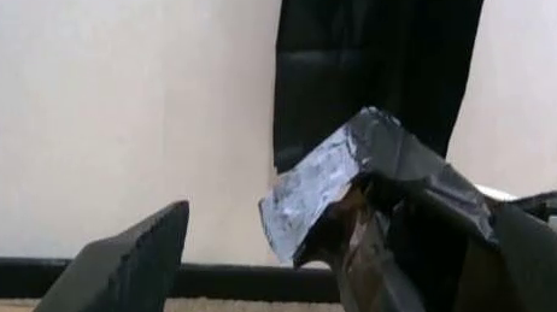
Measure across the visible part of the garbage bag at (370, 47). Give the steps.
True size ~ 21.8 cm
Opposite edges: (276, 47), (472, 47)
Size in pixels = 472 - 276 = 196 px
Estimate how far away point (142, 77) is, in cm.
49.4
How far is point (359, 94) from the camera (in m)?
0.52
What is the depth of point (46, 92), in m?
0.48
